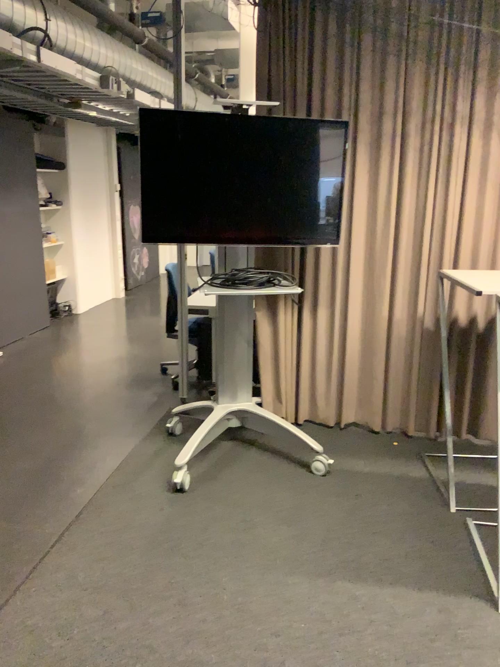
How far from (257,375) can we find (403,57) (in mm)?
2000

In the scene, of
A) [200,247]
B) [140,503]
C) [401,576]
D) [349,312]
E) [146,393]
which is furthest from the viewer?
[146,393]

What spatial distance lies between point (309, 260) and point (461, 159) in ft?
3.29

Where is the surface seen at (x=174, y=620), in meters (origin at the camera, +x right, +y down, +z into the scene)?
(-0.27, 1.06, 2.01)

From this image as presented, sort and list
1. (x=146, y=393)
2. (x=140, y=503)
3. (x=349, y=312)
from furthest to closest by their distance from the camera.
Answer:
1. (x=146, y=393)
2. (x=349, y=312)
3. (x=140, y=503)

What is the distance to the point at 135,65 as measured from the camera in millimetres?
4500

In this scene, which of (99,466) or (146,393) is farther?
(146,393)

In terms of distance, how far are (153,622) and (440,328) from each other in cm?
201

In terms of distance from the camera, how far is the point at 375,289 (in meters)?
3.36

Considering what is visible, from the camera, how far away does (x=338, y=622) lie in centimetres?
200

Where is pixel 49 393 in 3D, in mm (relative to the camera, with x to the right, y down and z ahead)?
(-1487, 501, 4129)

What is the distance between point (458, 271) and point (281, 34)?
1.63 m

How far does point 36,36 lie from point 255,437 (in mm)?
2689

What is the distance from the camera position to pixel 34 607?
2043mm

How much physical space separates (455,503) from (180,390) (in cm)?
174

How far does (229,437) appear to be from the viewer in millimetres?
3461

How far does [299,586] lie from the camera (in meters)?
2.18

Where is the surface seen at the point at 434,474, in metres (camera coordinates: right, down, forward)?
(1.02, 0.81, 3.03)

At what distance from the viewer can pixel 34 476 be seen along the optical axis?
9.72 feet

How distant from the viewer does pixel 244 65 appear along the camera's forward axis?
312 centimetres

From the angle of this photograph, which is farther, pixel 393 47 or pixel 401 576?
pixel 393 47

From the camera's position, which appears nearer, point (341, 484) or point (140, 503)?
point (140, 503)

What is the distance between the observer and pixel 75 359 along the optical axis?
4.95 meters
